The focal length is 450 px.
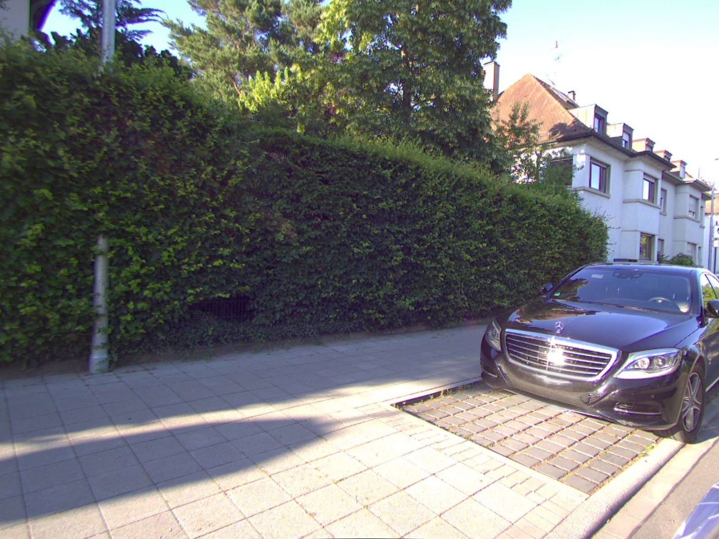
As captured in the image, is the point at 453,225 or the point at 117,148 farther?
the point at 453,225

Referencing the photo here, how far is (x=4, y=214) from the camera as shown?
4.15m

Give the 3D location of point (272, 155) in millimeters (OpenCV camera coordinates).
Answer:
(-1154, -1473, 5970)

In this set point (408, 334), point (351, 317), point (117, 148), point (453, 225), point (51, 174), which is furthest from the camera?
point (453, 225)

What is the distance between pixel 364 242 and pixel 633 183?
845 inches

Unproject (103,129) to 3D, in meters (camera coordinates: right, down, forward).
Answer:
(-2.62, -1.38, 4.60)

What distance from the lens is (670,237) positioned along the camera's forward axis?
27.8 metres

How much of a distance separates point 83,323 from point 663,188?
31.5 meters

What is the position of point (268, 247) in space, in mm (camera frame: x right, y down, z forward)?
(-1222, -286, 6033)

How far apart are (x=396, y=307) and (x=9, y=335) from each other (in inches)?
199

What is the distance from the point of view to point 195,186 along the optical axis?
5227 millimetres

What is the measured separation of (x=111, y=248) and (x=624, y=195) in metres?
24.3

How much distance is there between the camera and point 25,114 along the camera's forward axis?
416 centimetres

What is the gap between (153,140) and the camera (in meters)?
4.84

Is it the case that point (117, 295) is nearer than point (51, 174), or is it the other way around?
point (51, 174)

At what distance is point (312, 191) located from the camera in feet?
20.3

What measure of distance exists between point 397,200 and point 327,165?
53.6 inches

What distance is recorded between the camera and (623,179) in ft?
73.3

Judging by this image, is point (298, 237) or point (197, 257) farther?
point (298, 237)

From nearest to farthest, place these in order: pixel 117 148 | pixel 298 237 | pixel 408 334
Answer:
pixel 117 148
pixel 298 237
pixel 408 334

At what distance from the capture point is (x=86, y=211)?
15.0ft

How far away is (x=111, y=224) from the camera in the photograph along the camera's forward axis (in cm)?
459

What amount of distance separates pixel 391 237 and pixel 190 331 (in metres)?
3.29
